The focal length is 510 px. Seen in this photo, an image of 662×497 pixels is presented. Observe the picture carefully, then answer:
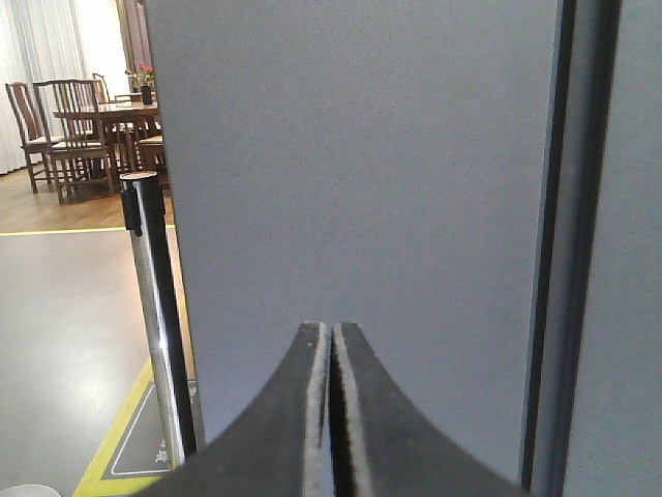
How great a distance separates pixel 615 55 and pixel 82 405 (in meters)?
1.919

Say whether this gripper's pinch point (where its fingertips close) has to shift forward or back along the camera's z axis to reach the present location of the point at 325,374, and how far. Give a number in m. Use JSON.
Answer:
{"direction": "back", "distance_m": 0.024}

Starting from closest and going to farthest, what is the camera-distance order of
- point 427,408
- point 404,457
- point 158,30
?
point 404,457 → point 158,30 → point 427,408

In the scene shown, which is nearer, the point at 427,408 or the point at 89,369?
the point at 427,408

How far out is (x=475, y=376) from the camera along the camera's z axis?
58.4 centimetres

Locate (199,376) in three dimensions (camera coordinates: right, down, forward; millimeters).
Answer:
(-139, 157, 557)

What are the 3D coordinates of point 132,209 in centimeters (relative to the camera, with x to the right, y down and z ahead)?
(-33.6, -3.5, 89.1)

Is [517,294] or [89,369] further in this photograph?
[89,369]

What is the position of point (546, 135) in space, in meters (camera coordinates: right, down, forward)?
(0.208, -0.091, 0.495)

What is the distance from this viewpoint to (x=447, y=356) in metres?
0.573

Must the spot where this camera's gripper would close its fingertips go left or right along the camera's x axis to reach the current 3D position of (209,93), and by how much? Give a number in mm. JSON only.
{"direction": "left", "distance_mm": 110}

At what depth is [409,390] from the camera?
58.1 centimetres

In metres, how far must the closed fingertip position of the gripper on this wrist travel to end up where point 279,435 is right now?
0.048

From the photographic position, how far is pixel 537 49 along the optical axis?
46.7 cm

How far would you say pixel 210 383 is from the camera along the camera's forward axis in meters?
0.563

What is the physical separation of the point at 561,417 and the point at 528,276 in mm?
186

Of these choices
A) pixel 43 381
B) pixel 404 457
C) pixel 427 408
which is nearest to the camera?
pixel 404 457

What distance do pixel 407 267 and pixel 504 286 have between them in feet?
0.356

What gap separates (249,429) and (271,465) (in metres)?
0.011

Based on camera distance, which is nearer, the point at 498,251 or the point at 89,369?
the point at 498,251

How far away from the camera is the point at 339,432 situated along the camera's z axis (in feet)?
0.291

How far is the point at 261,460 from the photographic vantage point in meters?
0.066

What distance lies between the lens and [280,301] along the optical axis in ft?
1.769

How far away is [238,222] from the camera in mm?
511

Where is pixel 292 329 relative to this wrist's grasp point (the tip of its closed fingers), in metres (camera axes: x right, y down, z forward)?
(-0.039, 0.076, 0.429)

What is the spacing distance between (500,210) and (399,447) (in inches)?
19.07

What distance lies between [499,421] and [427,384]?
104 mm
